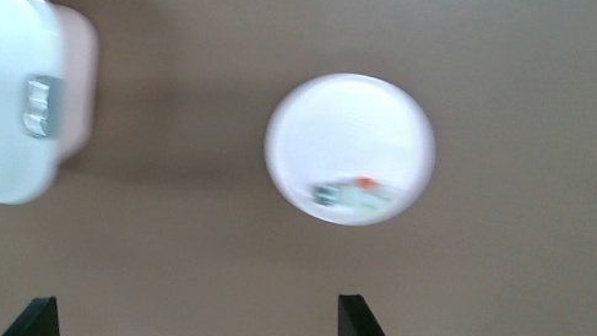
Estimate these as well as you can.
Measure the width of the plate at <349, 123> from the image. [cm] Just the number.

20.1

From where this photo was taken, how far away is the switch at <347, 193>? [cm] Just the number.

56.3

